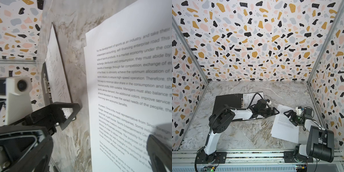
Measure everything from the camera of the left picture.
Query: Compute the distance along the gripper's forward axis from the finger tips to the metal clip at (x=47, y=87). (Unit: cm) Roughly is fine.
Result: 34
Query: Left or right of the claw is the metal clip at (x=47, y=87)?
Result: left
